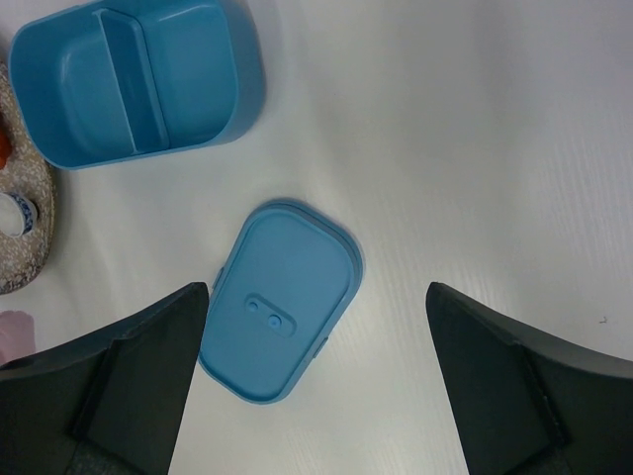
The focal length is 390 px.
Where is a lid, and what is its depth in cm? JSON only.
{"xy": [289, 281], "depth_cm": 30.1}
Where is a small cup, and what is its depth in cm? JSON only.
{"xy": [18, 213], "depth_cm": 33.7}
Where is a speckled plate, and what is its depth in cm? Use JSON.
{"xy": [27, 175], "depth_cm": 35.4}
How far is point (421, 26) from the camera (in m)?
0.232
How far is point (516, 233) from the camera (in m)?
0.248
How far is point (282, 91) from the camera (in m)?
0.269
